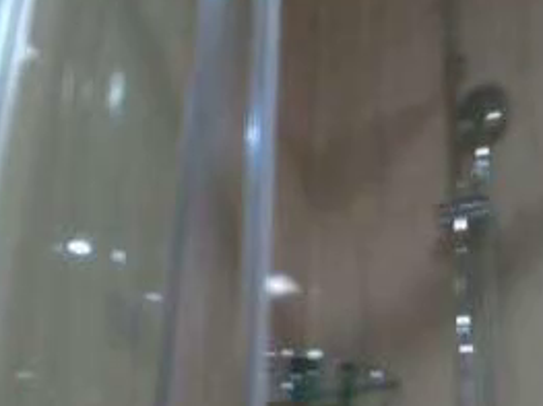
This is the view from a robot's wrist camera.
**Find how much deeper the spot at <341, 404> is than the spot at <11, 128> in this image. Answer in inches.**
Around 17.9in

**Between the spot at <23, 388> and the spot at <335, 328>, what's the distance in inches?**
Around 29.7in

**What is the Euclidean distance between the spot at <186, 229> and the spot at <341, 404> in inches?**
Around 32.0in

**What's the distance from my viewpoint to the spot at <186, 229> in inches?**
Around 22.6in

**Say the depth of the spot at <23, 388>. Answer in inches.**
Around 33.3in

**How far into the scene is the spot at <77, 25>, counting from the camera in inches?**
Around 38.7in

